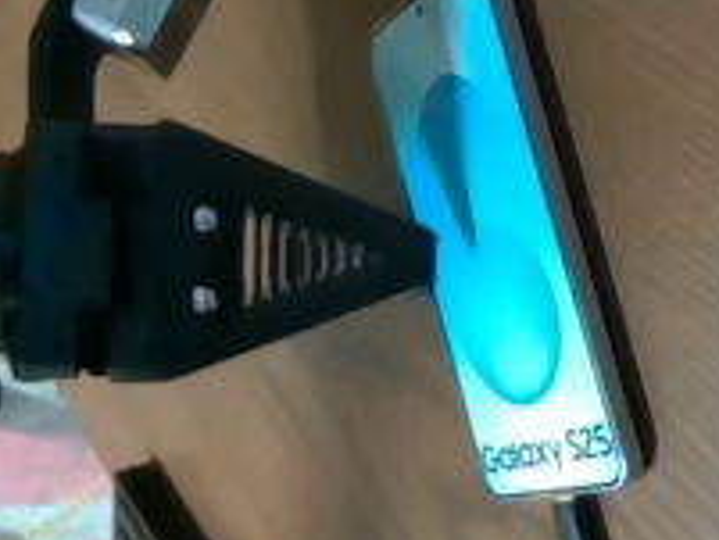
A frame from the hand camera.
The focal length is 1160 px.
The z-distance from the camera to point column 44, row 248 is 11.6 inches.
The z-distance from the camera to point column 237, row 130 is 18.5 inches.
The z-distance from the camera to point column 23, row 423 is 41.8 inches.
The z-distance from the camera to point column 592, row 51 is 11.1 inches.
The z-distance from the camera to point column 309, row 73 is 16.1 inches.
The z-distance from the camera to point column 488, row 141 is 12.1 inches.
